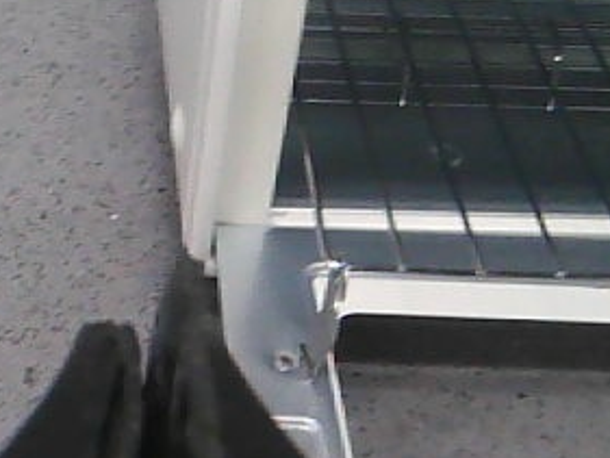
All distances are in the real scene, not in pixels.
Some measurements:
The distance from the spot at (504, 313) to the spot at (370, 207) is 6 centimeters.
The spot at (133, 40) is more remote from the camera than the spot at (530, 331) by 10 centimeters.
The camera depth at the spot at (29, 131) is 43 centimeters.
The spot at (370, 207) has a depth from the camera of 37 centimeters.
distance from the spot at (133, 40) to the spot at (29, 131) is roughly 8 centimeters
